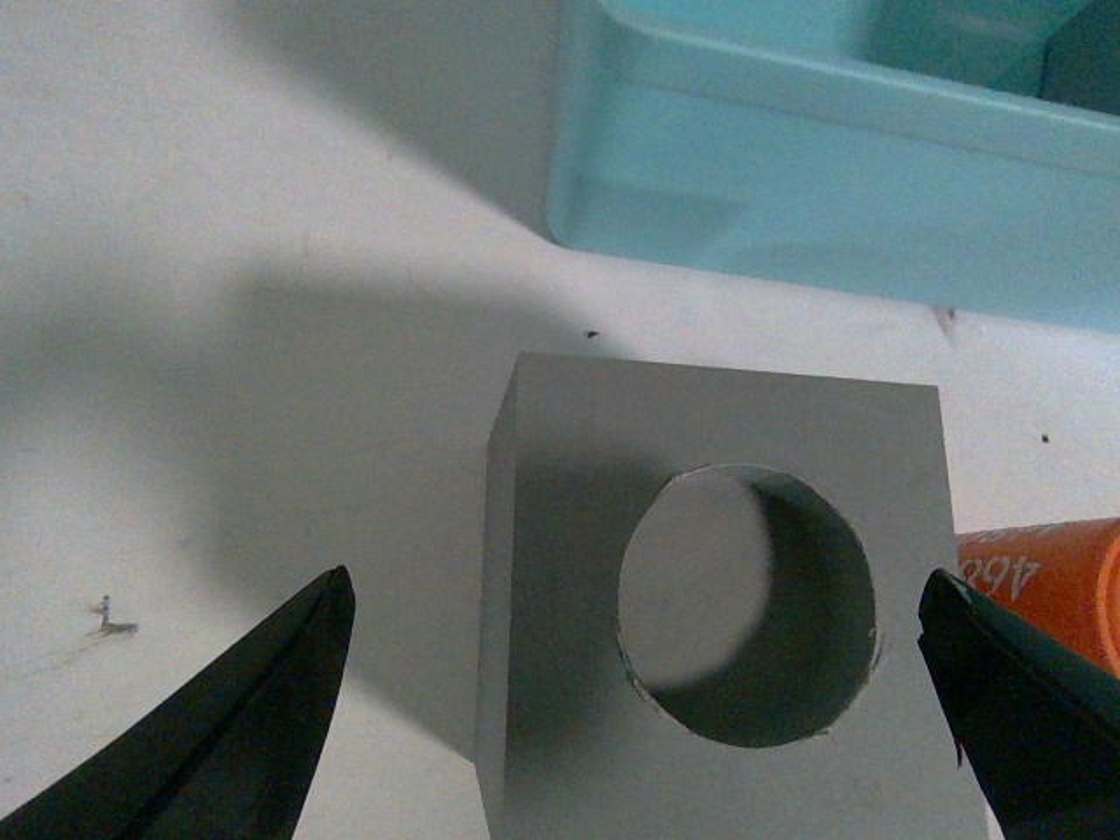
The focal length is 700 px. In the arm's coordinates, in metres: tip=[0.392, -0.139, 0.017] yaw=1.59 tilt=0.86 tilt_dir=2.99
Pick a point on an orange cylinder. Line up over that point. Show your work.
Orange cylinder: at (1052, 573)
Where the gripper would land: (585, 590)
Gap right in the picture ≈ 0.109 m
Gap up in the picture ≈ 0.009 m
Picture right, in the arm's axes = (cos(yaw), sin(yaw)) = (cos(1.59), sin(1.59)) = (-0.019, 1.000)
Picture up, in the arm's axes = (-sin(yaw), cos(yaw)) = (-1.000, -0.019)
Move = gap right × picture right + gap up × picture up = 0.109 × (-0.019, 1.000) + 0.009 × (-1.000, -0.019) = (-0.011, 0.109) m
New position = tip + move = (0.392, -0.139) + (-0.011, 0.109) = (0.381, -0.030) m
Length of the move = √((-0.011)² + 0.109²) = 0.110 m
Lined up to begin with (within 0.02 m)? 0.110 ≥ 0.02, so no
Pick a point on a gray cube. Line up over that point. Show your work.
Gray cube: at (818, 739)
Where the gripper would land: (585, 590)
Gap right in the picture ≈ 0.043 m
Gap up in the picture ≈ -0.024 m
Picture right, in the arm's axes = (cos(yaw), sin(yaw)) = (cos(1.59), sin(1.59)) = (-0.019, 1.000)
Picture up, in the arm's axes = (-sin(yaw), cos(yaw)) = (-1.000, -0.019)
Move = gap right × picture right + gap up × picture up = 0.043 × (-0.019, 1.000) + (-0.024) × (-1.000, -0.019) = (0.023, 0.043) m
New position = tip + move = (0.392, -0.139) + (0.023, 0.043) = (0.415, -0.096) m
Length of the move = √(0.023² + 0.043²) = 0.049 m
Lined up to begin with (within 0.02 m)? 0.049 ≥ 0.02, so no
